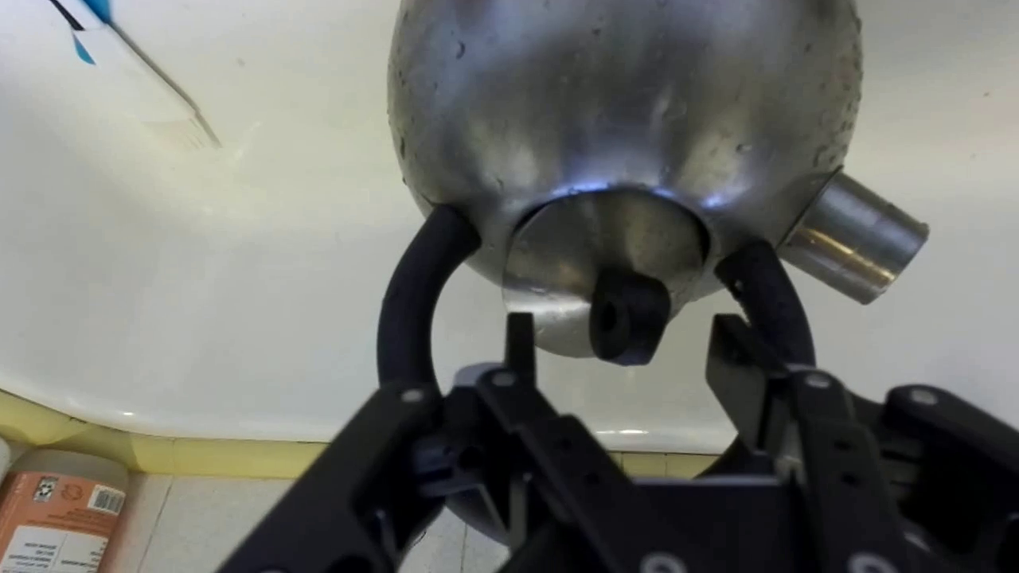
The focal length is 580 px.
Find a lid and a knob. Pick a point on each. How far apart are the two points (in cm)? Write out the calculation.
Lid: pixel (605, 239), depth ≈ 15.2 cm
Knob: pixel (633, 318), depth ≈ 14.7 cm
Gap across the image ≈ 2.1 cm
Depth gap = 15.2 - 14.7 = 0.5 cm
Total distance = √(gap across the image² + depth gap²) = √(2.1² + 0.5²) = 2.2 cm
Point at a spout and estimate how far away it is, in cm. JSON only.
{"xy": [856, 238], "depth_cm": 18.0}
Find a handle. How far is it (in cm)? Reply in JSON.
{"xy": [407, 318], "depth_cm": 15.2}
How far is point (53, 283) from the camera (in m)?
0.36
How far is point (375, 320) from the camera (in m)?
0.39
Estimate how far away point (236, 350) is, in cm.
39.9
